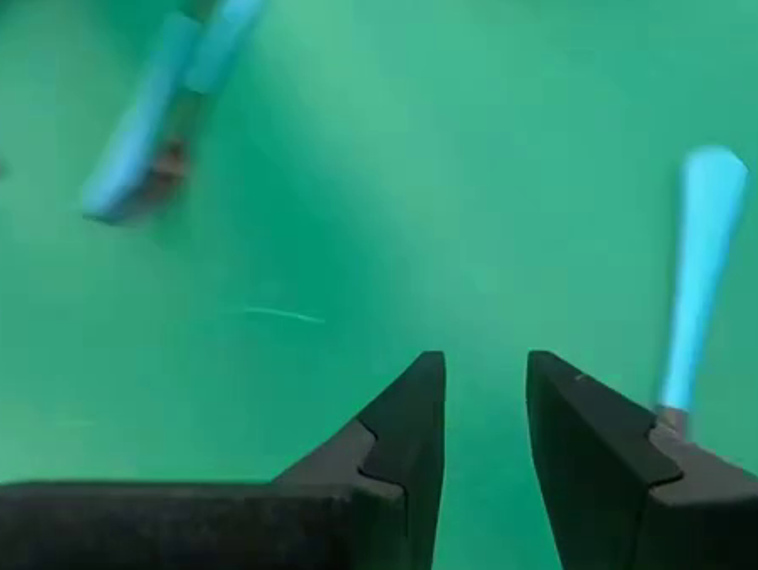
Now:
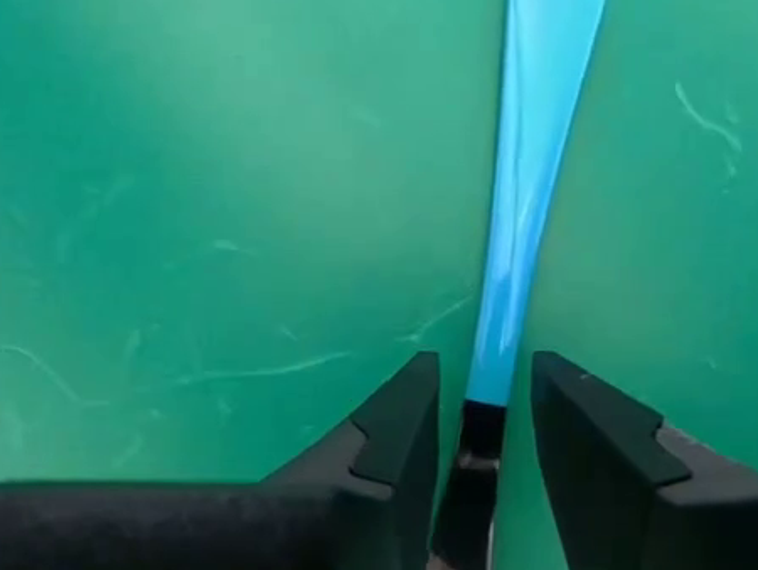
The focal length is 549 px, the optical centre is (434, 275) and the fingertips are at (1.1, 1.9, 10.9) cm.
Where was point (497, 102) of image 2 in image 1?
[673, 237]
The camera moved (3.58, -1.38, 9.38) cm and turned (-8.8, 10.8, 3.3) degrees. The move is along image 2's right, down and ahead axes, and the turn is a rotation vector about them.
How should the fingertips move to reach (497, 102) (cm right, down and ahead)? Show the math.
Same point in image 1: (673, 237)
Lens distortion: small
With the camera's turn undone = (673, 237) rotated by (8.8, -10.8, -3.3) degrees = (557, 145)
Shift in x = 557 − 497 = 60 px
Pixels from centre = 557 − 434 = 123 px
Depth = (focal length × move right − pixels from centre × move ahead) ÷ shift = (549 × 3.58 − 123 × 9.38) ÷ 60 = (1965.42 − 1153.74) ÷ 60 = 811.68 ÷ 60 = 13.5 cm
Right of the camera = (x − centre x) × depth ÷ focal length = (497 − 434) × 13.5 ÷ 549 = 1.5 cm
Down from the camera = (y − centre y) × depth ÷ focal length = (102 − 275) × 13.5 ÷ 549 = -4.3 cm
Offset = (right, down, depth) − fingertips = (1.5, -4.3, 13.5) − (1.1, 1.9, 10.9) = (0.4, -6.2, 2.6) cm
Between the fingers? no
